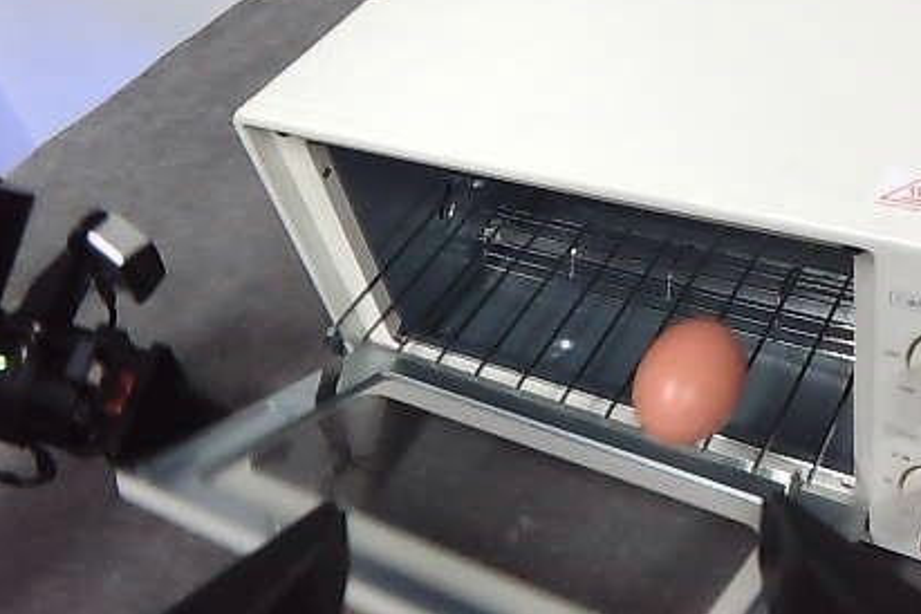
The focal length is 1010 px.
[request] you're the gripper. is the cream toaster oven at (713, 48) less than 0.7 m from your fingertips? Return a boolean.
[reply] True
[request] I need to know whether the reddish-brown egg at (689, 379) is less than 0.5 m from the hand's fingertips. Return a boolean.
[reply] True
